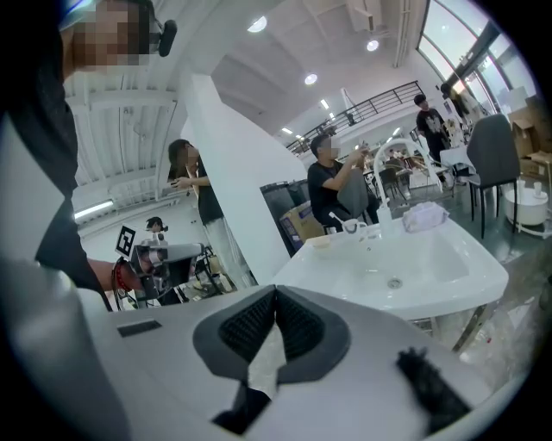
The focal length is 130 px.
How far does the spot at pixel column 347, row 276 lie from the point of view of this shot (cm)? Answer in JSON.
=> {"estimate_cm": 36.2}
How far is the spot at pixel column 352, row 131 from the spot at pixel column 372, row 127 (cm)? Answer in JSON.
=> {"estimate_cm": 86.0}
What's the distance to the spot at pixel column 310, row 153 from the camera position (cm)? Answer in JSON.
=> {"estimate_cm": 468.5}
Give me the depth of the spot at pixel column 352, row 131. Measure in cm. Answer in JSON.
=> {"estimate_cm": 448.1}
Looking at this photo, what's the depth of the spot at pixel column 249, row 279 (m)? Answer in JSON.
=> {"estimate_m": 1.022}
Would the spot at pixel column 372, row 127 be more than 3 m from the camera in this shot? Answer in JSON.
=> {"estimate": true}
